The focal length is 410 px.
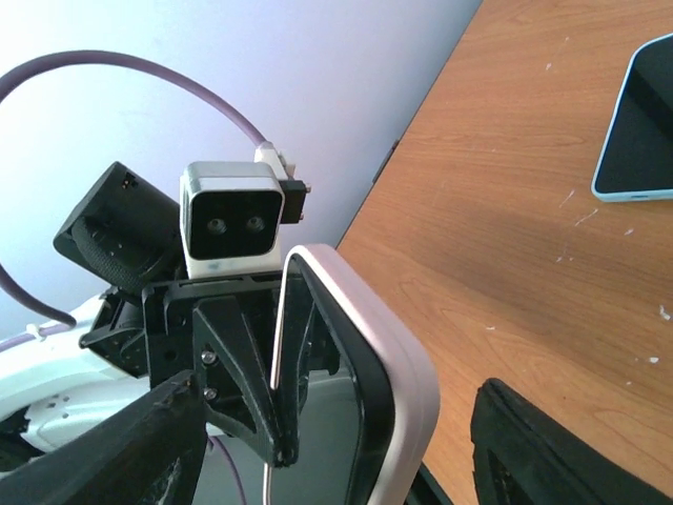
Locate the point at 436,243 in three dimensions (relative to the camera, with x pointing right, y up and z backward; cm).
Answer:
(11.8, 0.8, -48.1)

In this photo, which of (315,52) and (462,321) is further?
(315,52)

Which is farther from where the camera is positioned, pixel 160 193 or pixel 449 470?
pixel 449 470

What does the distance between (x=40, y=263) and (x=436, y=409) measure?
689 millimetres

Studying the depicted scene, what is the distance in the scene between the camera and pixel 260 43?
623mm

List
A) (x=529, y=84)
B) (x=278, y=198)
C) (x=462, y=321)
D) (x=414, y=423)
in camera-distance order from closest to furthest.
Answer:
(x=414, y=423)
(x=278, y=198)
(x=462, y=321)
(x=529, y=84)

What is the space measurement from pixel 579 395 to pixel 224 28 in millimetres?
628

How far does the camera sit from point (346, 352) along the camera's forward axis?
0.304 ft

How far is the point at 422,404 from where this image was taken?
0.09 meters

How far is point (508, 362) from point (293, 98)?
51.3cm

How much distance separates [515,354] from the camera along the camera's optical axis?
339mm

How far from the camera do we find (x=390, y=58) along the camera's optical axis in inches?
27.45

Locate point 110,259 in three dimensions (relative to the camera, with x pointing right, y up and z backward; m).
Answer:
(-0.135, -0.005, -0.246)

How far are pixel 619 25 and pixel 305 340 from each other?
464mm

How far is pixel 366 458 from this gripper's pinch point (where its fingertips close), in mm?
15

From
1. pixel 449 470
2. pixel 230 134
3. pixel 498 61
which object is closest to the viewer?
pixel 449 470

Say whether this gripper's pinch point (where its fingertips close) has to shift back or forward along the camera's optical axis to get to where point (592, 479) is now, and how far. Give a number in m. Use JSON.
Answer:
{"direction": "back", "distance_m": 0.041}

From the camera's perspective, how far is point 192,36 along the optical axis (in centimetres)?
59.0

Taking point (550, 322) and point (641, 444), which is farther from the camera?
point (550, 322)

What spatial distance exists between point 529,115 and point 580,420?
0.32 metres

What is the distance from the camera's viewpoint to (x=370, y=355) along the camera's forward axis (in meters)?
0.09

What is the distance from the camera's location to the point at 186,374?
0.09 m

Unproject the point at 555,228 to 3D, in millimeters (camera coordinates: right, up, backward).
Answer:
(193, 19, -360)

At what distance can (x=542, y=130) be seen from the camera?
1.388 ft

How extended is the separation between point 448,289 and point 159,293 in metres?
0.31

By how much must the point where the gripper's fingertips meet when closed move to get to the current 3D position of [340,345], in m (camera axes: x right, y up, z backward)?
(-0.001, 0.010, -0.001)

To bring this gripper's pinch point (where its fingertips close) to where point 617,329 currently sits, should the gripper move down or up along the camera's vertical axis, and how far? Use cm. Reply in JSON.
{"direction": "down", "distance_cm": 2.3}
